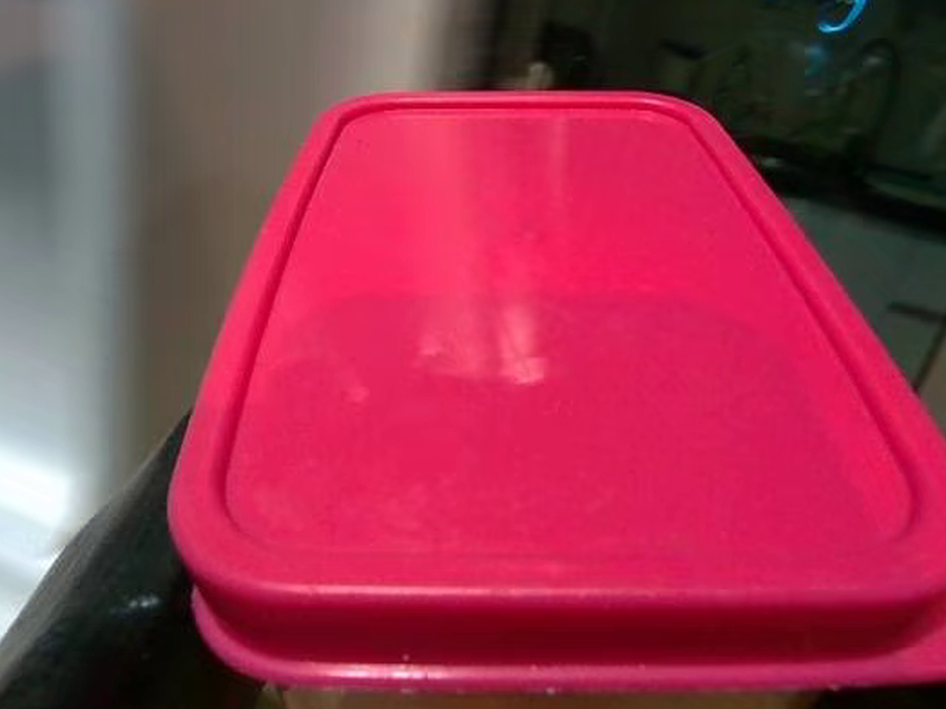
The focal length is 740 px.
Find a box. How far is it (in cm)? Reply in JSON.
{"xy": [577, 383], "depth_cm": 6.3}
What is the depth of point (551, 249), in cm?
7.6
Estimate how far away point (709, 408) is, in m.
0.060
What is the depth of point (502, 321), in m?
0.067
